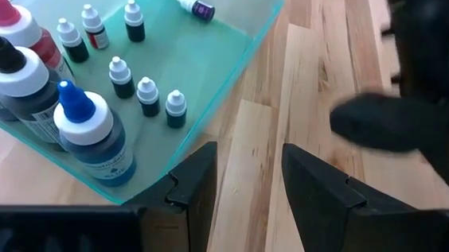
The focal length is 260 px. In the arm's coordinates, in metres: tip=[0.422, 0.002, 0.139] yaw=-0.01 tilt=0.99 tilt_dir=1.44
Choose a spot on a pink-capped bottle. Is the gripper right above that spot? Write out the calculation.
Pink-capped bottle: pixel (10, 14)
Where the gripper would land: (215, 225)
Offset right in the image ≈ -0.147 m
Offset up in the image ≈ 0.094 m
Image right, in the arm's axes = (cos(yaw), sin(yaw)) = (cos(-0.01), sin(-0.01)) = (1.000, -0.010)
Image up, in the arm's axes = (-sin(yaw), cos(yaw)) = (0.010, 1.000)
Move = offset right * image right + offset up * image up = -0.147 * (1.000, -0.010) + 0.094 * (0.010, 1.000) = (-0.146, 0.095) m
Target = tip + move = (0.422, 0.002) + (-0.146, 0.095) = (0.276, 0.097) m
Distance to move = sqrt((-0.146)^2 + 0.095^2) = 0.174 m
Lined up (within 0.02 m)? 0.174 >= 0.02, so no
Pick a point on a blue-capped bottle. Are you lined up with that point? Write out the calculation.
Blue-capped bottle: pixel (90, 132)
Where the gripper would land: (215, 225)
Offset right in the image ≈ -0.081 m
Offset up in the image ≈ 0.023 m
Image right, in the arm's axes = (cos(yaw), sin(yaw)) = (cos(-0.01), sin(-0.01)) = (1.000, -0.010)
Image up, in the arm's axes = (-sin(yaw), cos(yaw)) = (0.010, 1.000)
Move = offset right * image right + offset up * image up = -0.081 * (1.000, -0.010) + 0.023 * (0.010, 1.000) = (-0.081, 0.024) m
Target = tip + move = (0.422, 0.002) + (-0.081, 0.024) = (0.341, 0.026) m
Distance to move = sqrt((-0.081)^2 + 0.024^2) = 0.084 m
Lined up (within 0.02 m)? 0.084 >= 0.02, so no
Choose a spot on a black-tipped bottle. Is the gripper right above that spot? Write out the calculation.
Black-tipped bottle: pixel (10, 73)
Where the gripper would land: (215, 225)
Offset right in the image ≈ -0.132 m
Offset up in the image ≈ 0.053 m
Image right, in the arm's axes = (cos(yaw), sin(yaw)) = (cos(-0.01), sin(-0.01)) = (1.000, -0.010)
Image up, in the arm's axes = (-sin(yaw), cos(yaw)) = (0.010, 1.000)
Move = offset right * image right + offset up * image up = -0.132 * (1.000, -0.010) + 0.053 * (0.010, 1.000) = (-0.131, 0.054) m
Target = tip + move = (0.422, 0.002) + (-0.131, 0.054) = (0.291, 0.056) m
Distance to move = sqrt((-0.131)^2 + 0.054^2) = 0.142 m
Lined up (within 0.02 m)? 0.142 >= 0.02, so no
